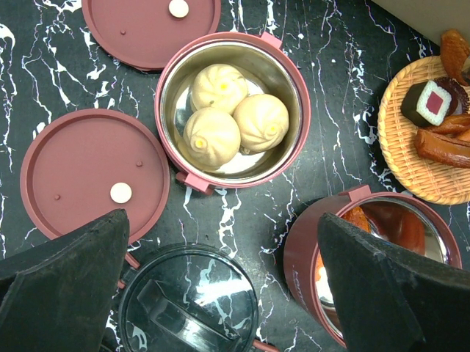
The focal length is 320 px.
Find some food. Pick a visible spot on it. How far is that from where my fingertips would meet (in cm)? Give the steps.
Where the fingertips would meet: at (222, 217), depth ≈ 14.9 cm
Food: at (218, 86), depth ≈ 31.1 cm
Forward = object depth − fingertip depth = 31.1 − 14.9 = 16.2 cm
Right of the fingertips ≈ -0.6 cm
Down from the fingertips ≈ -10.9 cm
Straight-line distance = √(forward² + right² + down²) = √(16.2² + (-0.6)² + (-10.9)²) = 19.5 cm
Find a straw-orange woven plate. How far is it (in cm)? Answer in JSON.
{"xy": [446, 185], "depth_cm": 37.6}
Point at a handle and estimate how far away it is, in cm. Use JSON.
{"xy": [169, 315], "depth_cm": 29.0}
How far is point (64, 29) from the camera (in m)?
0.33
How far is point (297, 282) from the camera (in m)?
0.30
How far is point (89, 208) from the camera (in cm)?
32.4
